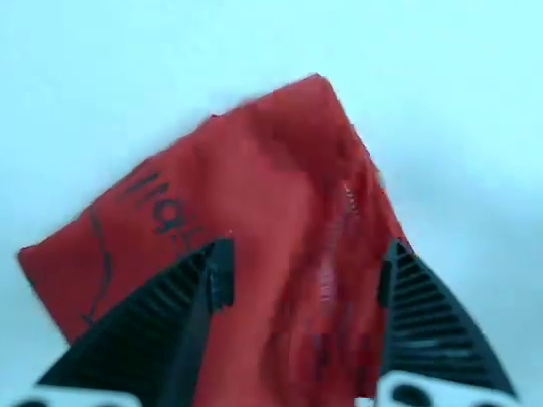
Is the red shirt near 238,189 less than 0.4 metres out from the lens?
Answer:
yes
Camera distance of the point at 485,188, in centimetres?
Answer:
That's 23 centimetres.
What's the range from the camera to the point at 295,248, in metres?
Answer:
That's 0.20 metres.
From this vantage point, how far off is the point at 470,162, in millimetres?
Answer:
Somewhere near 226 millimetres.
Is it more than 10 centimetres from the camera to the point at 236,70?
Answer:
yes
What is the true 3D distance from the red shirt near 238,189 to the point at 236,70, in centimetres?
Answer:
I get 6 centimetres.
